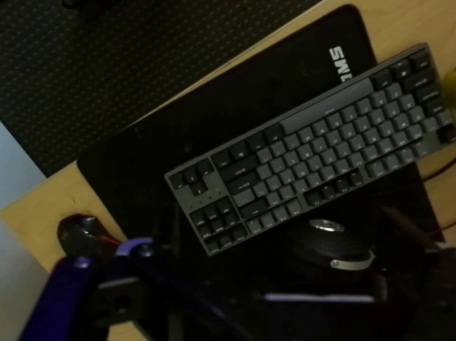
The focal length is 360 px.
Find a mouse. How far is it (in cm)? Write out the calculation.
Position in the image: (85, 239)
Edge pixels: (57, 232), (119, 241)
Apparent size = √((119 - 57)² + (241 - 232)²) = 63 px
True size ≈ 8.4 cm
Depth = focal length × true size / apparent size = 360 × 8.4 / 63 = 48.0 cm
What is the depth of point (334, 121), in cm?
43.2
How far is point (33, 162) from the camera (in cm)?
129.5
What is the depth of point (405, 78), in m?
0.418
